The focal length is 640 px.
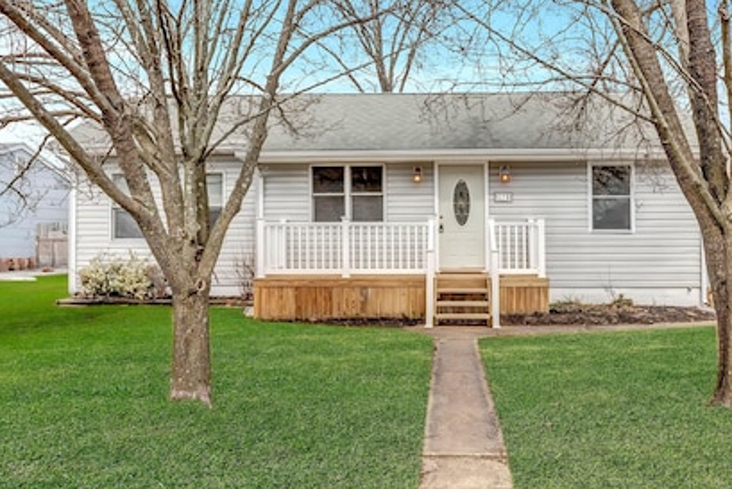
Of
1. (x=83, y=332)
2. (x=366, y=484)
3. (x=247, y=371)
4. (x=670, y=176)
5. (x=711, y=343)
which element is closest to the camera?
(x=366, y=484)

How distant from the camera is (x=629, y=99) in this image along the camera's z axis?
11806 mm

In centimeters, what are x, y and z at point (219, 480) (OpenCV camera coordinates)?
(-81, 131, 373)

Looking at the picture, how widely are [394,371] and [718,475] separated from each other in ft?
11.0

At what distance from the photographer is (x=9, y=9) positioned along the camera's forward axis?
156 inches

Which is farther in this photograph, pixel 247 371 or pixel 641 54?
pixel 247 371

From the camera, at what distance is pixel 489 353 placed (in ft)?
24.7

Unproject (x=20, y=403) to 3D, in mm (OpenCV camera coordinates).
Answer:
(-2776, 1272, 5442)

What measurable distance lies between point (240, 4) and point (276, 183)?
6.49 m

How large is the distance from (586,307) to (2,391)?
8600 mm

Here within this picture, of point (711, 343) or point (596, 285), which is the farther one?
point (596, 285)

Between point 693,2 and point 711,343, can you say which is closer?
point 693,2

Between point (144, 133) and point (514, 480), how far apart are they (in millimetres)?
3561

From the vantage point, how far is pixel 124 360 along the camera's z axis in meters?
7.11

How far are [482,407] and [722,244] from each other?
228 cm

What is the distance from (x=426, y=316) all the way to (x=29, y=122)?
631 cm

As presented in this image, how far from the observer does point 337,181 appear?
1183 centimetres

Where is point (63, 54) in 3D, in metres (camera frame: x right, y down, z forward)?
(-2.01, -1.27, 4.32)

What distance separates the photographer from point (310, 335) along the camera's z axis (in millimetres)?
8788

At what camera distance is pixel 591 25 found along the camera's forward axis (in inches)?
221

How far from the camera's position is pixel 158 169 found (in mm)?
4992

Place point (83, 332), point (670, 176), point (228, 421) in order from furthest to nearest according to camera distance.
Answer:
point (670, 176), point (83, 332), point (228, 421)

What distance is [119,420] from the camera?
192 inches
